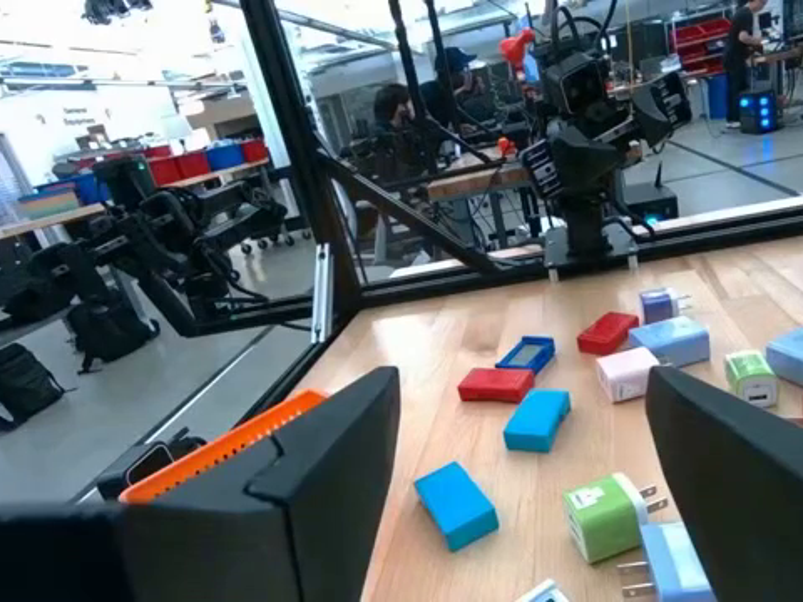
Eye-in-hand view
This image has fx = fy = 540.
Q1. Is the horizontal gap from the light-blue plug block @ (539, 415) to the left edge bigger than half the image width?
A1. Yes

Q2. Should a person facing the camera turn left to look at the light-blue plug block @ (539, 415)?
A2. Yes

